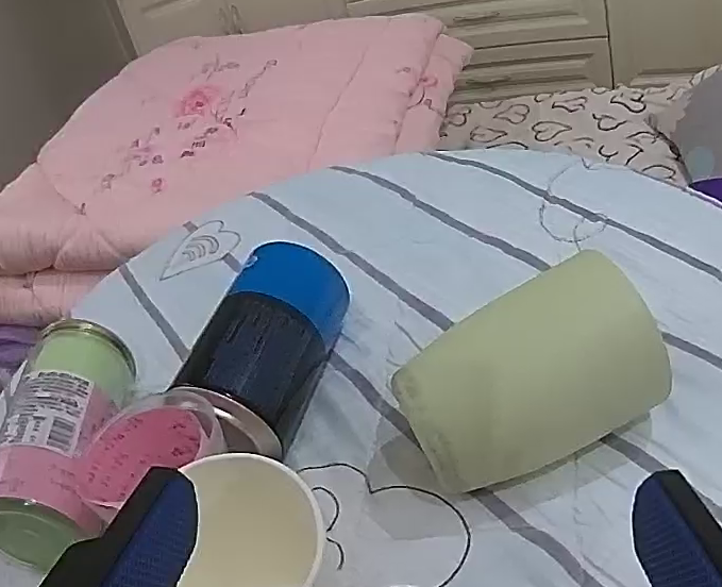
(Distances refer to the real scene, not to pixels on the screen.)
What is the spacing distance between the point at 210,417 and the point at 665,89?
1.478 metres

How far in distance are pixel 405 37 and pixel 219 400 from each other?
127.5cm

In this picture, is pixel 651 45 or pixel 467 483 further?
pixel 651 45

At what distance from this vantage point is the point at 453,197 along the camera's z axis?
1.528ft

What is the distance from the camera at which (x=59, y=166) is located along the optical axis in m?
1.245

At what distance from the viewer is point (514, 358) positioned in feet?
0.822

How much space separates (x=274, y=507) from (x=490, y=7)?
74.48 inches

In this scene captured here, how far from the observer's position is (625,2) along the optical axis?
169.2cm

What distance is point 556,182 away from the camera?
44.6 centimetres

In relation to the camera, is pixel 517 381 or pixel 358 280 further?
pixel 358 280

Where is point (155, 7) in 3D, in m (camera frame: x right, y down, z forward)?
(-0.717, -0.975, 2.030)

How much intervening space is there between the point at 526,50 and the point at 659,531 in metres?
1.993

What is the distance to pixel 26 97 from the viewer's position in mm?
2819

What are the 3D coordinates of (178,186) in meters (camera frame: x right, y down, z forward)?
(-0.291, -0.169, 1.004)

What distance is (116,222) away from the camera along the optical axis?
0.966 meters

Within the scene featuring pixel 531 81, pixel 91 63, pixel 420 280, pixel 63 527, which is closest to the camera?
pixel 63 527

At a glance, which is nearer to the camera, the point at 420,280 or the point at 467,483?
the point at 467,483

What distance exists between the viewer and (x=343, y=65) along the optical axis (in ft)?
4.215

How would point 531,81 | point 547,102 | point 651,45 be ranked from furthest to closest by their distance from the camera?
point 531,81 → point 651,45 → point 547,102

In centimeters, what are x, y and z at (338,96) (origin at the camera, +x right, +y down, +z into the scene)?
(-4.5, -36.5, 118.0)

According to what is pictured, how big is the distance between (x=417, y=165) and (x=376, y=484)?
0.294 metres

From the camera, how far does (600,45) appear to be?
1800mm

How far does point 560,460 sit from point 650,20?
1.850m
